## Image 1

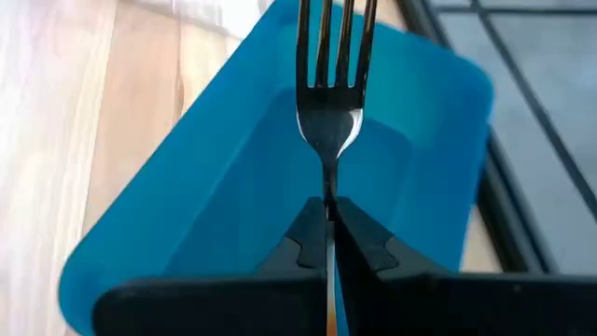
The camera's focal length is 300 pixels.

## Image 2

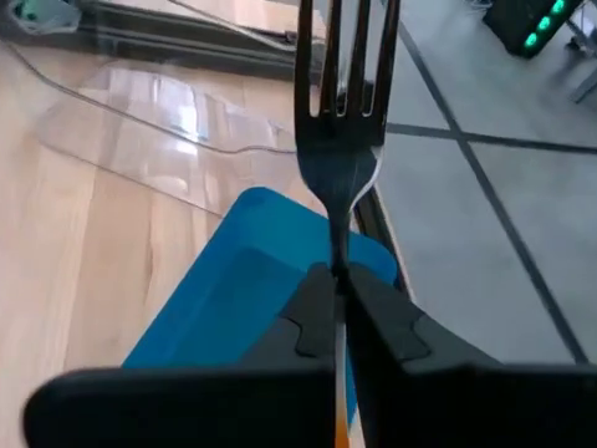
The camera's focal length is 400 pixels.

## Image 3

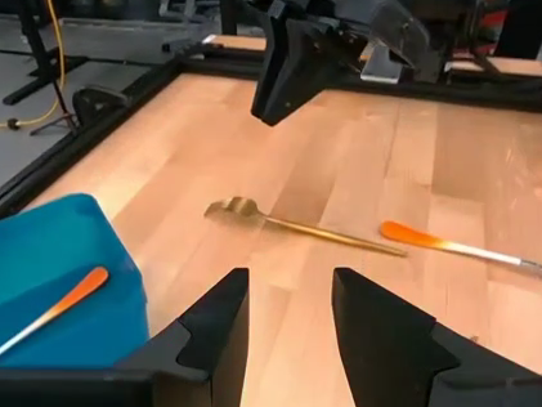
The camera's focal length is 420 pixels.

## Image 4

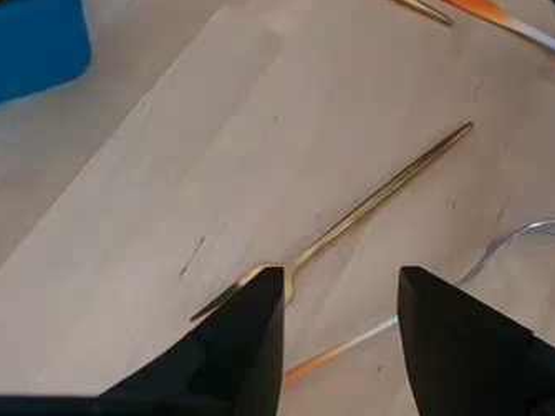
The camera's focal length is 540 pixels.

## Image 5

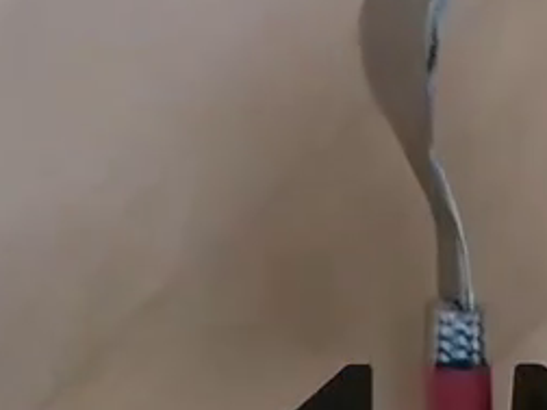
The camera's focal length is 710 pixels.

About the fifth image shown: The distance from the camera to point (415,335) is 4.6 in.
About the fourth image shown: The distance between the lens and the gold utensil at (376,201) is 10.8 in.
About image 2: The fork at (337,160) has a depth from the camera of 3.9 in.
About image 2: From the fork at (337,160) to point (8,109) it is 15.3 in.
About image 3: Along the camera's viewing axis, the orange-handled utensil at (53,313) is 12.0 in out.
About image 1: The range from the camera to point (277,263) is 2.5 in.
